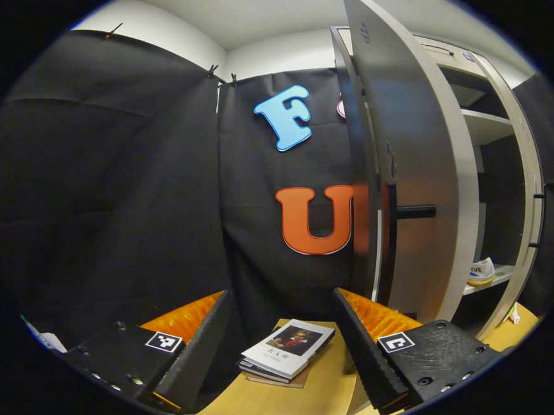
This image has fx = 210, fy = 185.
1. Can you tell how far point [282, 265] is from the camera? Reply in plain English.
Point [282, 265] is at a depth of 84.9 centimetres.
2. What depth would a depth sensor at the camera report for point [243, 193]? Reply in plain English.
Point [243, 193] has a depth from the camera of 86.6 centimetres.
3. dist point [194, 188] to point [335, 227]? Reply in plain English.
A string stretched from point [194, 188] to point [335, 227] would measure 58.6 centimetres.
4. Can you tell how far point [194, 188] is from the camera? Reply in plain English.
Looking through the camera, point [194, 188] is about 74.6 centimetres away.
